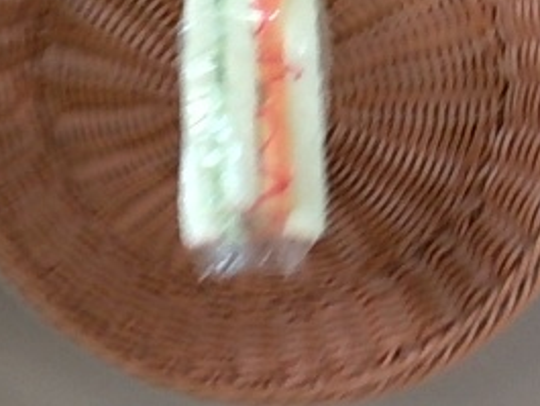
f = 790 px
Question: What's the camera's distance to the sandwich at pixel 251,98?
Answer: Approximately 279 mm.

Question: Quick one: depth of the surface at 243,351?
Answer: Approximately 398 mm.

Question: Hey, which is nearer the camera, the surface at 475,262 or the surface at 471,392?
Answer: Looks like the surface at 475,262.

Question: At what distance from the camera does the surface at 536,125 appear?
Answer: Approximately 342 mm.

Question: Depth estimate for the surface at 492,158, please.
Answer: 367 mm, roughly.

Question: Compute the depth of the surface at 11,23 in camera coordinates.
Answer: The depth is 356 mm.

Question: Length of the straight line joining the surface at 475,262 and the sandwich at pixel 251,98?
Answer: Looks like 148 mm.

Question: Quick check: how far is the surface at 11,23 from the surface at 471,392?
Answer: Around 307 mm, point to point.

